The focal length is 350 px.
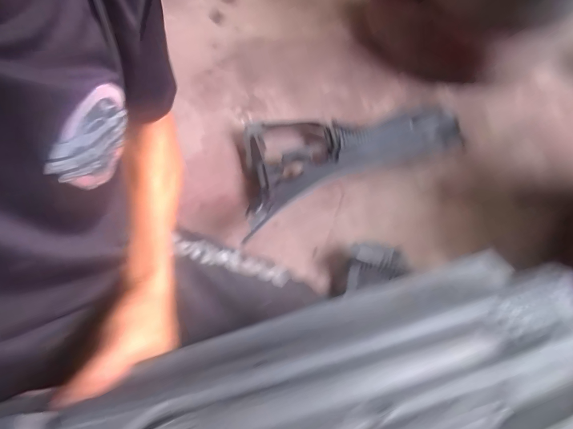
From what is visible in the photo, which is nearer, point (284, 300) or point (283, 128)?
point (284, 300)

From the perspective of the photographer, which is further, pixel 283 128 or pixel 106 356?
pixel 283 128

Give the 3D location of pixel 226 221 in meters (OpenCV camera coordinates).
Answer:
(-0.147, 0.017, 0.852)

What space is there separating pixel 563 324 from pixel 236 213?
665 millimetres

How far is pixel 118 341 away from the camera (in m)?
0.288

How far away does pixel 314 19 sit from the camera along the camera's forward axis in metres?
1.304

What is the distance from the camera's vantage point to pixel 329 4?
133.6cm

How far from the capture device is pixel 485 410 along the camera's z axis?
0.291 m

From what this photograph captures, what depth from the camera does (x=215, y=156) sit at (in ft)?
3.032

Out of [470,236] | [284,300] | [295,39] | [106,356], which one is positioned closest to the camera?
[106,356]

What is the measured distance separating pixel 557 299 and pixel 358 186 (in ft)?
1.966

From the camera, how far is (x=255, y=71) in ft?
3.576

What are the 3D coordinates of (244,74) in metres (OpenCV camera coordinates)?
(-0.130, -0.435, 1.081)

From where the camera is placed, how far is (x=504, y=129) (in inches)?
39.10

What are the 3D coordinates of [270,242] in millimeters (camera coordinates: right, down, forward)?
(-37, 63, 796)

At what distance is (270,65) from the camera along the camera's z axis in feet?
3.638

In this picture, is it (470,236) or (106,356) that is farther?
(470,236)

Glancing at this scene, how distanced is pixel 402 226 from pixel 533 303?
0.528 metres

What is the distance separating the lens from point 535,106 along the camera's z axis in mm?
1010

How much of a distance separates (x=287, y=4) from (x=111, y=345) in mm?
1369

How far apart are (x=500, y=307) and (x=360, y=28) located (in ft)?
3.961

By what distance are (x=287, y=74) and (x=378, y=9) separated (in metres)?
0.423

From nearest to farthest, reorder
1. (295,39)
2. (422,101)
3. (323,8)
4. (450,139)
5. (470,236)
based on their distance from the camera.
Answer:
(470,236) < (450,139) < (422,101) < (295,39) < (323,8)
